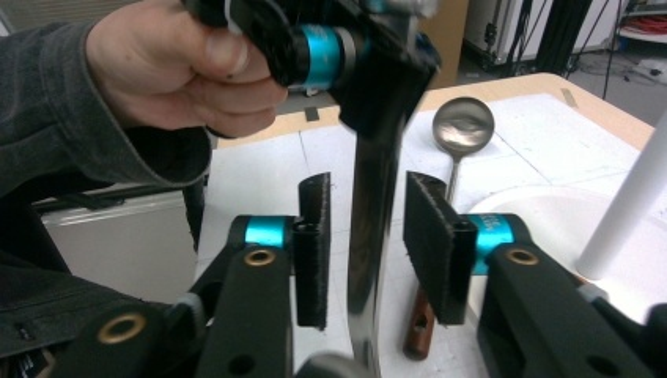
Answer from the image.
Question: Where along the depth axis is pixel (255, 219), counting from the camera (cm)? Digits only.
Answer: 8.5

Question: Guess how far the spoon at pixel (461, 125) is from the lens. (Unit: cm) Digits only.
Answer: 40.6

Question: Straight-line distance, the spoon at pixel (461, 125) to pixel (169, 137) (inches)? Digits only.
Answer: 12.4

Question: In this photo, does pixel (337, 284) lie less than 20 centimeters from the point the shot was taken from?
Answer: No.

